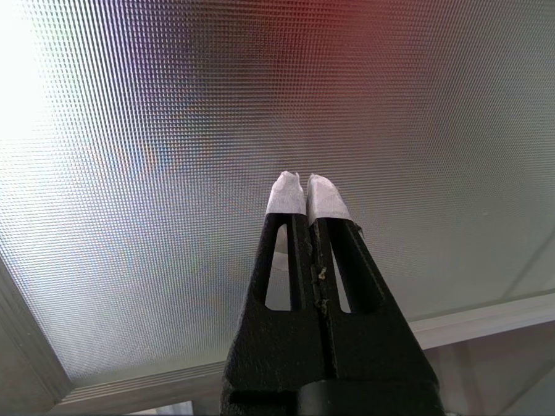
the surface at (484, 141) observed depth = 30.3 centimeters
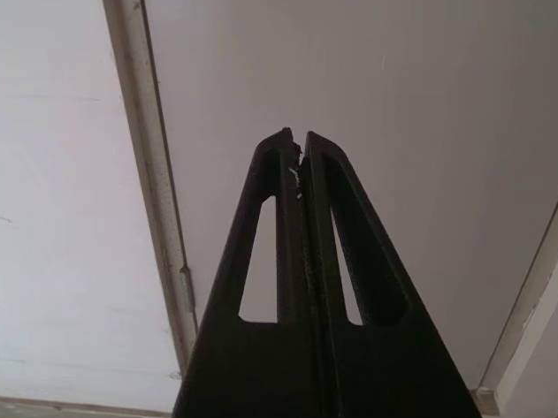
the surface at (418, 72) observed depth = 59.1 centimeters
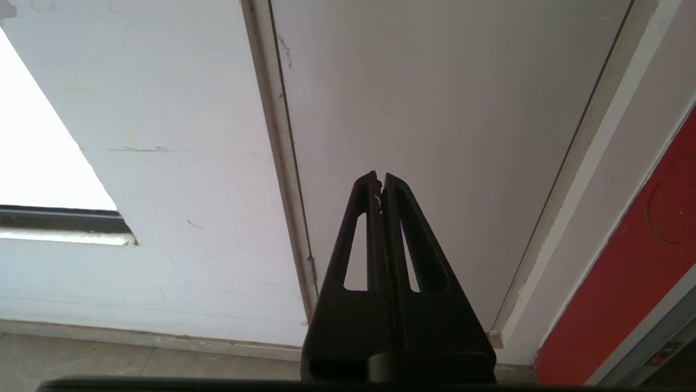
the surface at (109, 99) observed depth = 61.8 centimeters
